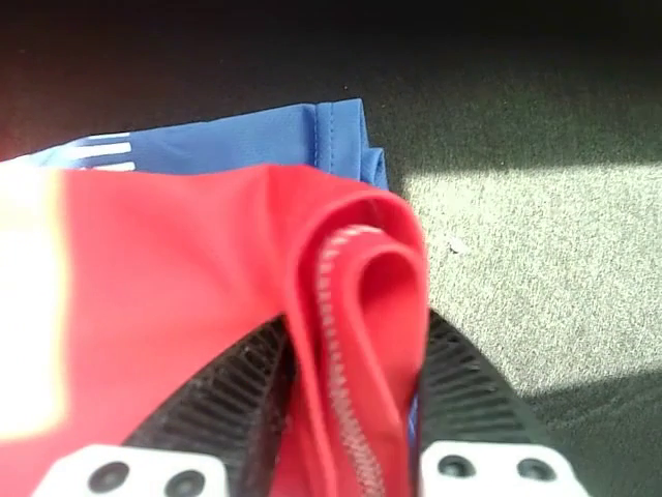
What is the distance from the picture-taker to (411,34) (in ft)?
0.827

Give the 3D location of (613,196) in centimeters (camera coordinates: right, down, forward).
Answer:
(16.5, -2.6, 27.1)

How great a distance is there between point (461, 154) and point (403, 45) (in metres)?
0.065

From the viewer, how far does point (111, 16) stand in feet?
0.698

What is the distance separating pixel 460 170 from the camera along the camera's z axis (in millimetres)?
246

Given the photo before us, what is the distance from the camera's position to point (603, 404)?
0.248m

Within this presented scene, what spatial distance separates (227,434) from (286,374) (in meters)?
0.030

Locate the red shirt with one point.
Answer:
(155,259)

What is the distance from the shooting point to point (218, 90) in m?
0.220

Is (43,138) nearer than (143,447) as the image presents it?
No

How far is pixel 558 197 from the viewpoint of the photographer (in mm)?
260

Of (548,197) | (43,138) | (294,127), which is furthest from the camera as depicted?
(548,197)

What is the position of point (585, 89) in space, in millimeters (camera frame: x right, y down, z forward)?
(153, -89, 277)

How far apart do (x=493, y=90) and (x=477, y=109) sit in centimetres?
1.7

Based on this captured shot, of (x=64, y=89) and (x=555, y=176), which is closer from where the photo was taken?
(x=64, y=89)

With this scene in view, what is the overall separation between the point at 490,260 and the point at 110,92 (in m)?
0.198

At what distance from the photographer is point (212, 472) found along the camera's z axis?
0.074 metres

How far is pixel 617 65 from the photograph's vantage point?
0.284 metres
